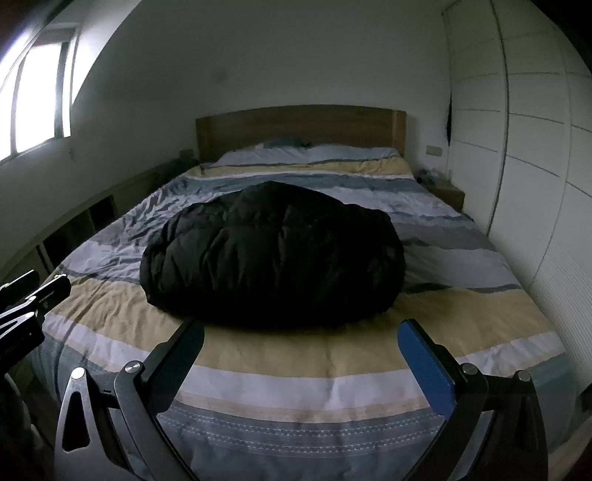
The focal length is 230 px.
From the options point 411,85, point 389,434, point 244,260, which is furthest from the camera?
point 411,85

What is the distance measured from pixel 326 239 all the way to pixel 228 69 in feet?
6.74

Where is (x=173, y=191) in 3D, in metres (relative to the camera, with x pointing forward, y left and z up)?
(1.175, 0.762, 0.364)

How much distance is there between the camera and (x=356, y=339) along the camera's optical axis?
34.9 centimetres

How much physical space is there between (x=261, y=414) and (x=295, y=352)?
4.51 inches

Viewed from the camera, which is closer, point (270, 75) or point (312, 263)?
point (312, 263)

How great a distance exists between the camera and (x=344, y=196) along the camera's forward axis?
3.209ft

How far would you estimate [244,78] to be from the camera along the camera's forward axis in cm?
151.3

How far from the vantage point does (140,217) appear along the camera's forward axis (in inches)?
34.44

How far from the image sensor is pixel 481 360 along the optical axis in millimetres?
272

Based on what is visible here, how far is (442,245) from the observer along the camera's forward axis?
599mm

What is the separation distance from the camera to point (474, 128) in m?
1.19

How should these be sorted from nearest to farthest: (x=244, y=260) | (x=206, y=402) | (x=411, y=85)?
(x=206, y=402), (x=244, y=260), (x=411, y=85)

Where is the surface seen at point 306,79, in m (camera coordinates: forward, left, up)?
(1.505, -0.046, 1.444)

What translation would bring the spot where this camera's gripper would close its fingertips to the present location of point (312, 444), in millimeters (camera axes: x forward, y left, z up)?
(77, -13, -200)

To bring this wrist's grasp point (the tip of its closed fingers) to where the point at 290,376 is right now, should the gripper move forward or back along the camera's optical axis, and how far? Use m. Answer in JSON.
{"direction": "forward", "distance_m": 0.168}

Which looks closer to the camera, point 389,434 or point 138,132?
point 389,434

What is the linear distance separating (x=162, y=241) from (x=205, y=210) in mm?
129

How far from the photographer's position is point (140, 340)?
334 millimetres

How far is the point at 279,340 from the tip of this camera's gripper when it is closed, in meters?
0.25

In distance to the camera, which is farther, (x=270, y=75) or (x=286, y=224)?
(x=270, y=75)

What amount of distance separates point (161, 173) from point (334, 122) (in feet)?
5.26

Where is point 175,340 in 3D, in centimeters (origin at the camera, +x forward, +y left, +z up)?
(8.1, 5.4, -3.8)

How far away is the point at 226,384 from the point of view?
0.28m

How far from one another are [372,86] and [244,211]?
1833 mm

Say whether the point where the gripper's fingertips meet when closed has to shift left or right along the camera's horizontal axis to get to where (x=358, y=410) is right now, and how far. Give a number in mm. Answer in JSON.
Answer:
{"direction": "right", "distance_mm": 75}

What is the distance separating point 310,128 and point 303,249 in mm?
1675
